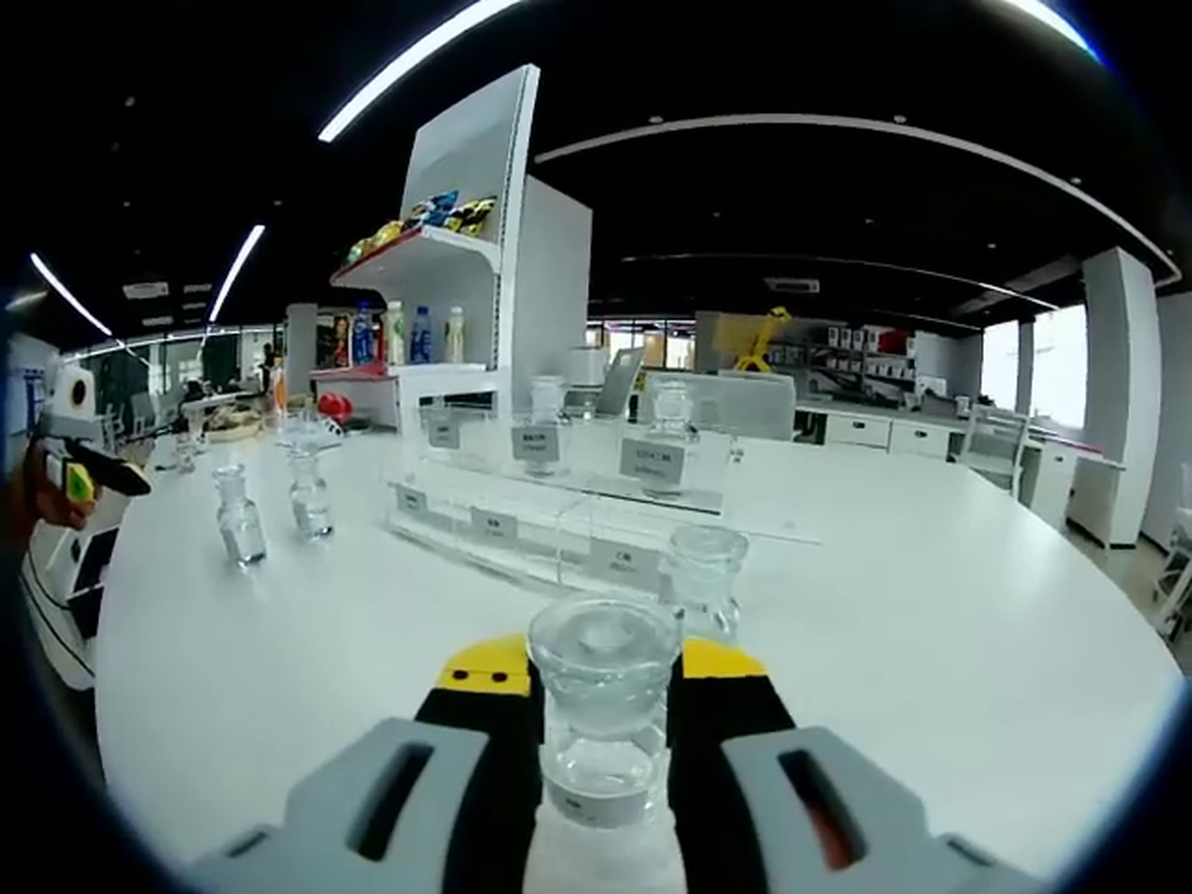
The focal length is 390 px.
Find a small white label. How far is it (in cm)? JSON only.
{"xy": [647, 460], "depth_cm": 29.9}
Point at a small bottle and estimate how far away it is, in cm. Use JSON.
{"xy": [453, 336], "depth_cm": 107.1}
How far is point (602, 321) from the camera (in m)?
5.368
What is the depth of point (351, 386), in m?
0.953
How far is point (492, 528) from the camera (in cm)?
30.7
